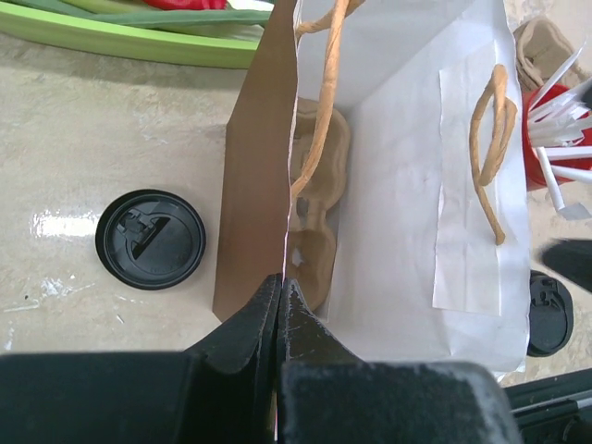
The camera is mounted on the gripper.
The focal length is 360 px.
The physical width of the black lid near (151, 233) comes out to 3.7 inches.
